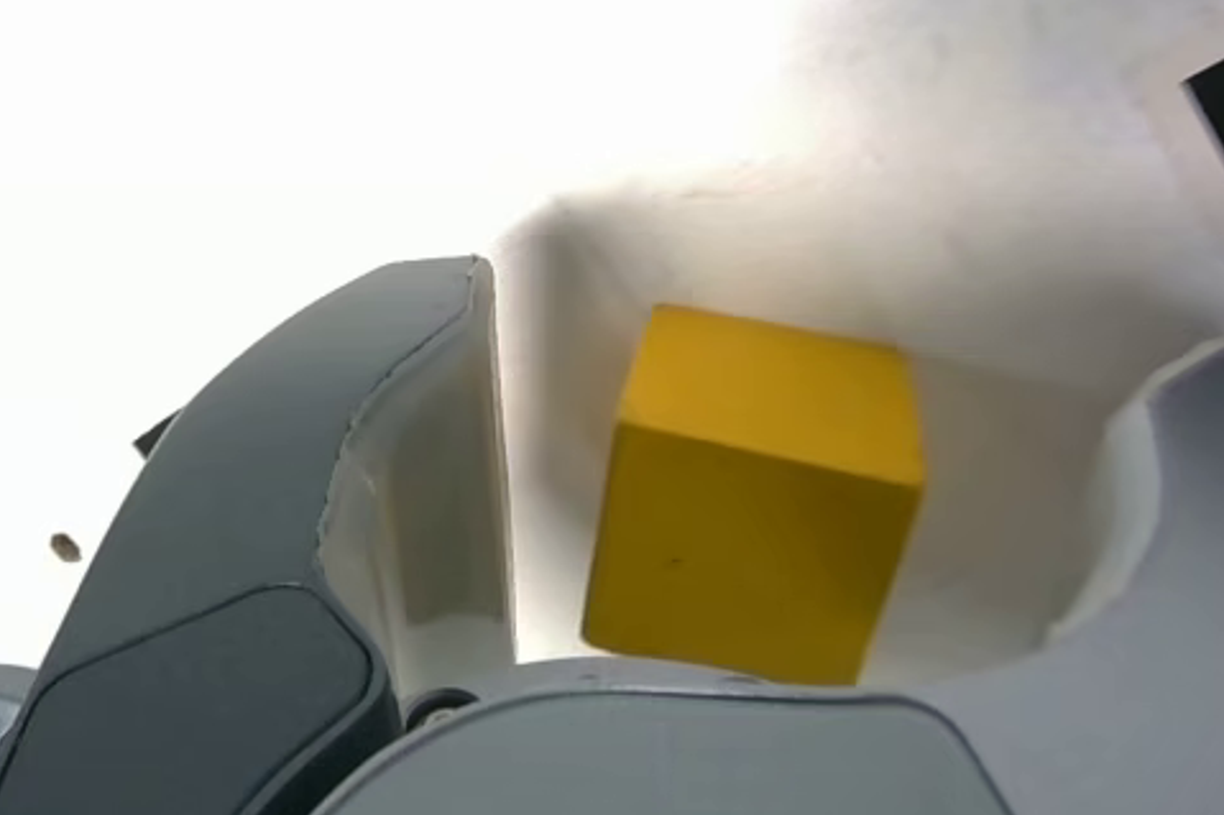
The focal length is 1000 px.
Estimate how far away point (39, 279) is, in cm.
20.2
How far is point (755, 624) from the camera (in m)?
0.138
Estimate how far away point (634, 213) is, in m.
0.159
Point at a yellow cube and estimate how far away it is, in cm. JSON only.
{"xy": [770, 466], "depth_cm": 12.8}
